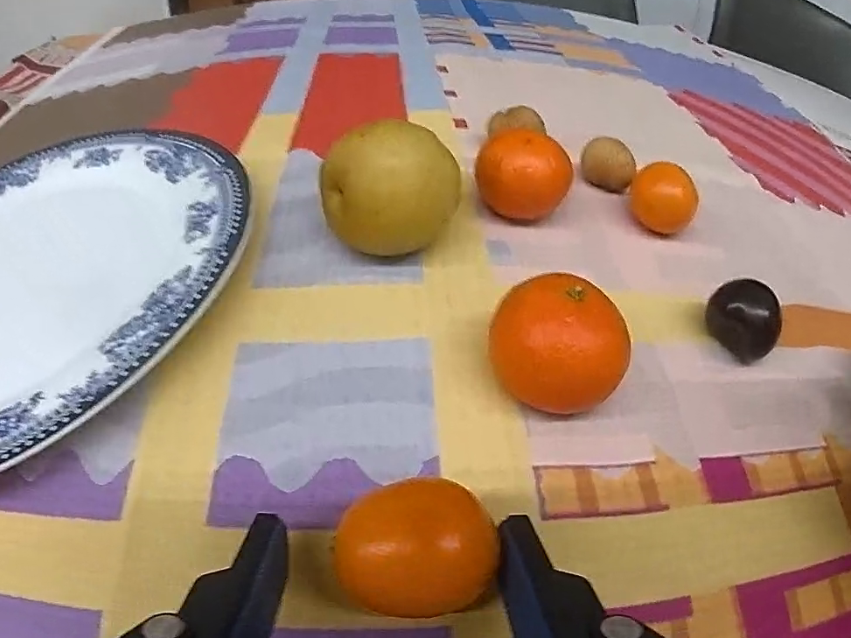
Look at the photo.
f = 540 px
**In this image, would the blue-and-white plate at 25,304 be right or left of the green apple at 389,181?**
left

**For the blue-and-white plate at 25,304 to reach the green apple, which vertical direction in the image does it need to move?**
up

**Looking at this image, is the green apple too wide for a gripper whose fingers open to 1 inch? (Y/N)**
Y

